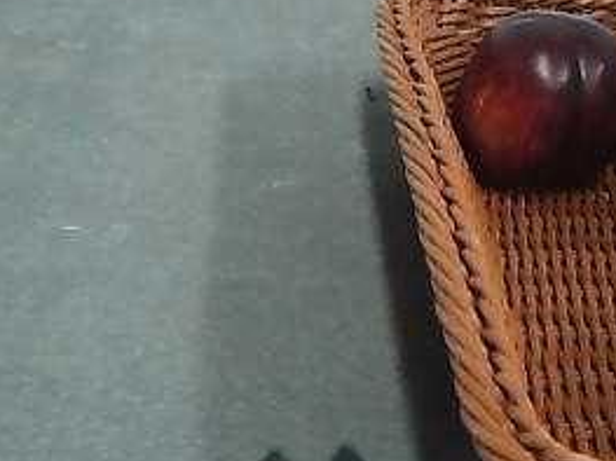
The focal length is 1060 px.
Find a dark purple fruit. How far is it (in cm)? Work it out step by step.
Position in the image: (542, 97)
Edge pixels: (542, 12), (542, 188)
Size in pixels = 188 − 12 = 176 px
Real size ≈ 6.3 cm
Distance from the camera = focal length × real size / size in pixels = 1060 × 6.3 / 176 = 37.9 cm
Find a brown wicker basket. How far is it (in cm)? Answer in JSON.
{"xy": [572, 324], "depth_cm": 33.0}
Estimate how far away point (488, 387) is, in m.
0.22
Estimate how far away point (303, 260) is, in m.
0.36
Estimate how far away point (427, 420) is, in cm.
29.9
